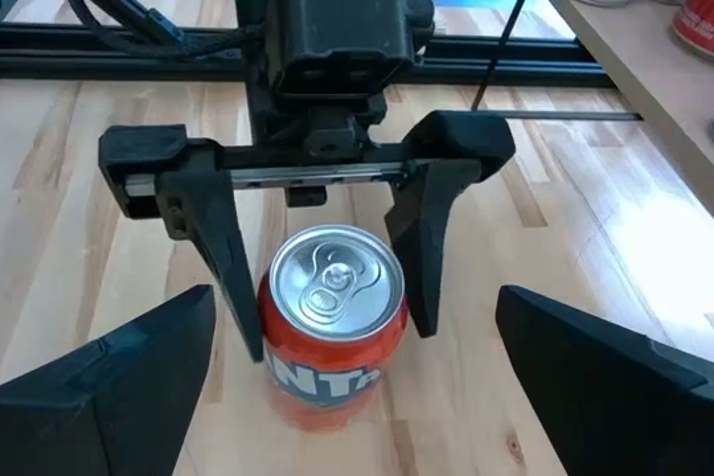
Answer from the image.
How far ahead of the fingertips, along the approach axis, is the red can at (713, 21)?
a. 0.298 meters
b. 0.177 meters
b.
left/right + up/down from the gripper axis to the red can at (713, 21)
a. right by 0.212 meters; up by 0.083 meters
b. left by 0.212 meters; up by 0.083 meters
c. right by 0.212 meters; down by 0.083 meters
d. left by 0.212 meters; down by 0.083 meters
a.
